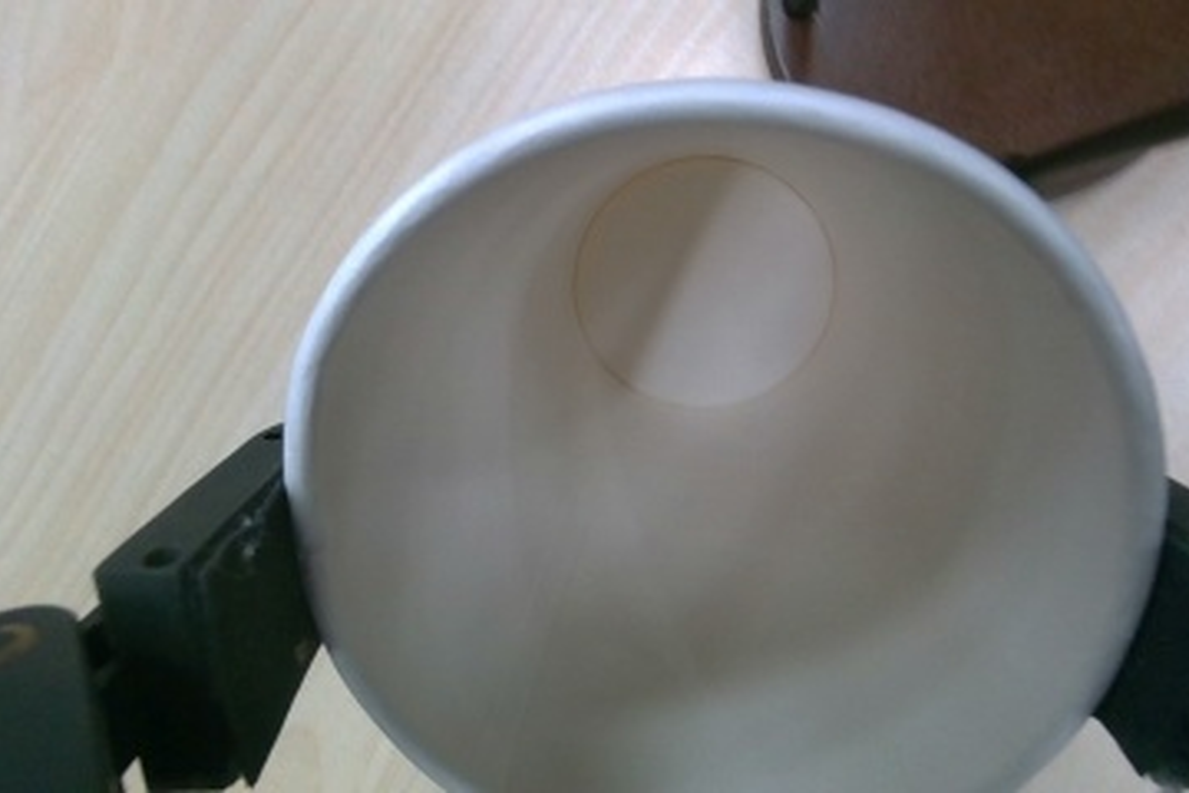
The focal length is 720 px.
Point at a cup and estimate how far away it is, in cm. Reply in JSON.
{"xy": [715, 497], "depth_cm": 12.9}
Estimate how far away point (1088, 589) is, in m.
0.07
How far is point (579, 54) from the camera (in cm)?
18.6
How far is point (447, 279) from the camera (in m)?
0.08
